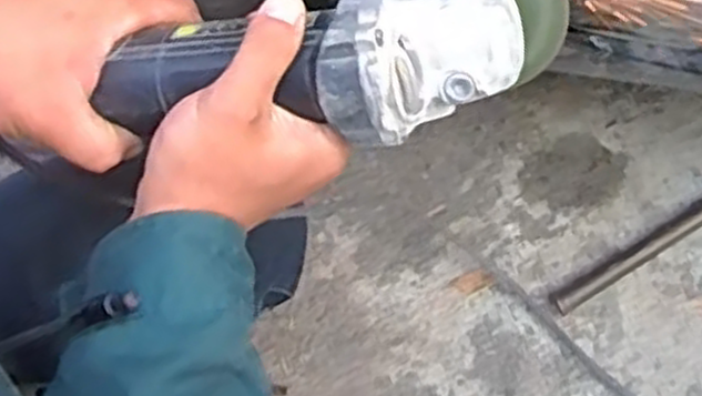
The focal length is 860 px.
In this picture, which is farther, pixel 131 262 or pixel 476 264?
pixel 476 264

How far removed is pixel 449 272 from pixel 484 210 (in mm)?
74

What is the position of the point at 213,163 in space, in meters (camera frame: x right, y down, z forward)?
(-0.062, -0.016, 0.419)

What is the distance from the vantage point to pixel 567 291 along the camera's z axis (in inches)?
32.45

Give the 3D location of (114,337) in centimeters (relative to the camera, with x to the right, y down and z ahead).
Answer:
(-10.0, 6.0, 40.4)

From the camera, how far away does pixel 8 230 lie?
62.8 centimetres

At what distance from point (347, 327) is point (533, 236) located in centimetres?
20.3

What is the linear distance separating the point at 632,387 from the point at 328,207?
351 millimetres

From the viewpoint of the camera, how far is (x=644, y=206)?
33.21 inches

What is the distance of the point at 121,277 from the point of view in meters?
0.417

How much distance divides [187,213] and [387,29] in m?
0.125

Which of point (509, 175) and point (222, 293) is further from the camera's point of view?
point (509, 175)

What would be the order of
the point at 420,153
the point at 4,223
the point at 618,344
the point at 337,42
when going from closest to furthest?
the point at 337,42, the point at 4,223, the point at 618,344, the point at 420,153

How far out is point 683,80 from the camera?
1.886 ft

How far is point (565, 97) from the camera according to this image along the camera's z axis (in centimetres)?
90.4

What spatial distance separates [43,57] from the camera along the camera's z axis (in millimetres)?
432

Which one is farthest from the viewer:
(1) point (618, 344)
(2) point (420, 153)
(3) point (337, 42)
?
(2) point (420, 153)

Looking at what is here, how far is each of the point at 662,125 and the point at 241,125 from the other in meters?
0.596

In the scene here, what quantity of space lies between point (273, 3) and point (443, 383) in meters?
0.503

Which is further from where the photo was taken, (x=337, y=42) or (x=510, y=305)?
(x=510, y=305)

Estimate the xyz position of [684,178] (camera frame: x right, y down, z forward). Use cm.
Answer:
(34.1, -1.9, 84.5)

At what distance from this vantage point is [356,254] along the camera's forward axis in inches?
34.89

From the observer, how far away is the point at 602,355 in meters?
0.807
